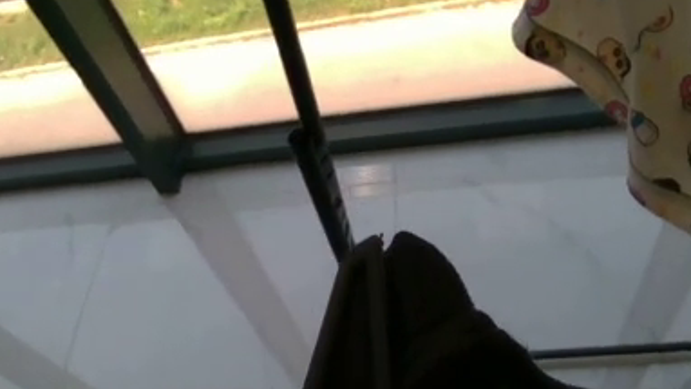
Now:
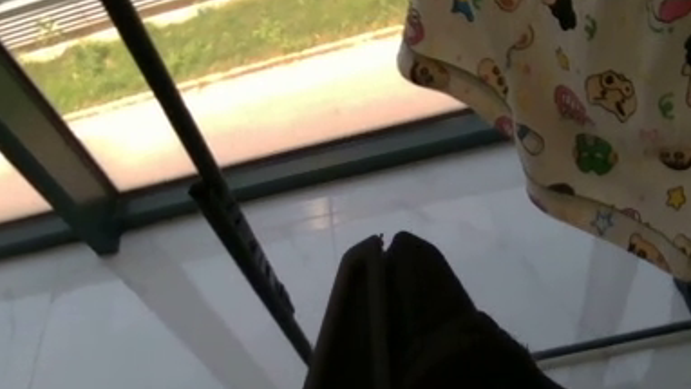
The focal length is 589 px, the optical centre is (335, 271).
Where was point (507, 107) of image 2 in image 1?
[622, 92]
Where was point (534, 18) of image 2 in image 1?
[678, 0]
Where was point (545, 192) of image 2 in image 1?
[648, 186]
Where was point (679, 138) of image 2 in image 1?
out of view
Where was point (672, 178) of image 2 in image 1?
out of view
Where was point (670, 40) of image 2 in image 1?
out of view
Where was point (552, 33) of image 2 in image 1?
out of view
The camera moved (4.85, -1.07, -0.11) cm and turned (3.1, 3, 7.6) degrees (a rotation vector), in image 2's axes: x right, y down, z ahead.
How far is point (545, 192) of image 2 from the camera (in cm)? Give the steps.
Match in image 1: (648, 186)
Lens distortion: small
Without the rotation = (648, 186) rotated by (-3.1, -3, -7.6) degrees = (596, 183)
Disparity in x = 596 − 545 = 51 px
Pixels from centre = 596 − 335 = 261 px
Depth = (focal length × move right − pixels from centre × move ahead) ÷ disparity = (589 × 4.85 − 261 × (-0.11)) ÷ 51 = (2856.65 − (-28.71)) ÷ 51 = 2885.36 ÷ 51 = 56.6 cm
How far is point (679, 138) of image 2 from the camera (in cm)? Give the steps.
Match in image 1: out of view, so can't triangulate
Depth by eye ≈ 43.6 cm
